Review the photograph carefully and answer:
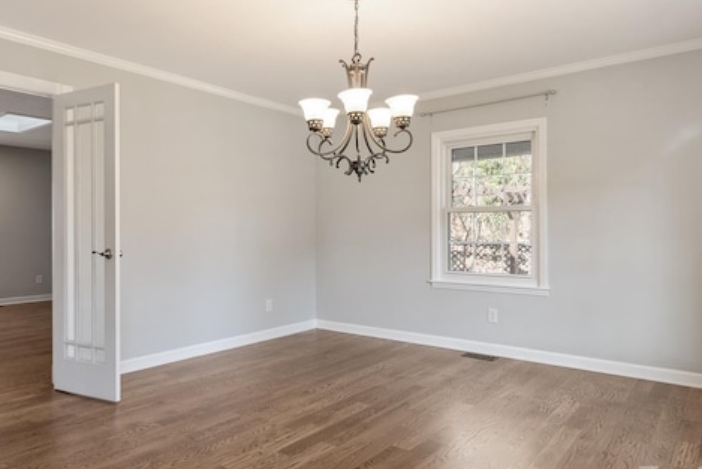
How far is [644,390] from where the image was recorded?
386 cm

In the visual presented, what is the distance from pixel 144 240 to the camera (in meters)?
4.26

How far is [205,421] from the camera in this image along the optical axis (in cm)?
308

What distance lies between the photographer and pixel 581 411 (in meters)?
3.40

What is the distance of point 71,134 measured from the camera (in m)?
3.65

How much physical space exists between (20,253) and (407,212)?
6.70 meters

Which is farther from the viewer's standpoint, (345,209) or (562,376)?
(345,209)

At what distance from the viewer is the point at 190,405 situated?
337cm

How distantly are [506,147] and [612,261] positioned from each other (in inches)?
53.1

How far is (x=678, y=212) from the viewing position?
13.2 ft

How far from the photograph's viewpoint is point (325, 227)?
5994 millimetres

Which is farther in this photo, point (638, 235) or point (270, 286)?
point (270, 286)

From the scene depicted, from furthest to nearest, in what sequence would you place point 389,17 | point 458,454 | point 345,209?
point 345,209
point 389,17
point 458,454

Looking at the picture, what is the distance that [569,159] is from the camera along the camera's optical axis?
4.48 m

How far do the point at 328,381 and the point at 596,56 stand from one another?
3.32 m

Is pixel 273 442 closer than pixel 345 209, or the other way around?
pixel 273 442

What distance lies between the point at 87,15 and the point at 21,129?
15.9ft

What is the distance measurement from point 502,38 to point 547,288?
84.0 inches

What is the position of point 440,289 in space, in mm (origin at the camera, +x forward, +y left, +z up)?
(5172, -884, -550)

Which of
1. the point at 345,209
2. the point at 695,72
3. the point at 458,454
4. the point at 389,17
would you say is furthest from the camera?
the point at 345,209

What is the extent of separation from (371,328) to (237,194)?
6.76 ft

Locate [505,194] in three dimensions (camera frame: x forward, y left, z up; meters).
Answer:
(4.87, -1.42, 0.38)

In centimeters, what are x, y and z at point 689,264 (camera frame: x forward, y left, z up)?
(399, -250, -22)
